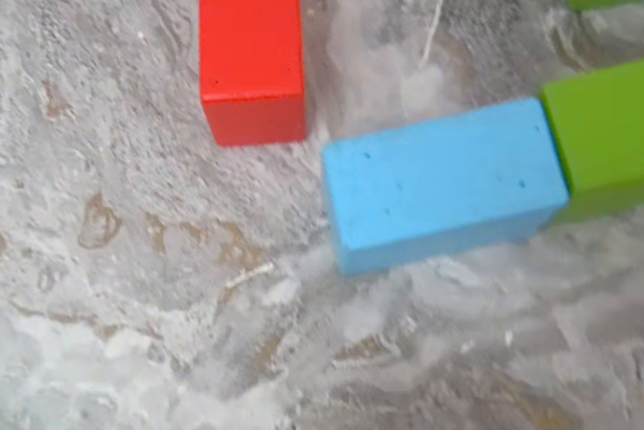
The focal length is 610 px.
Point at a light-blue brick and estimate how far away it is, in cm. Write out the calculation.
Pixel: (458, 183)
Endpoints: (330, 211), (559, 160)
Apparent size = sqrt((559 - 330)**2 + (211 - 160)**2) = 235 px
Actual size ~ 5.9 cm
Distance = focal length * actual size / apparent size = 610 * 5.9 / 235 = 15.3 cm
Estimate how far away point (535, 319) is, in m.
0.173
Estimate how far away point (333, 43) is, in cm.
19.5
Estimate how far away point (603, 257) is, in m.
0.175
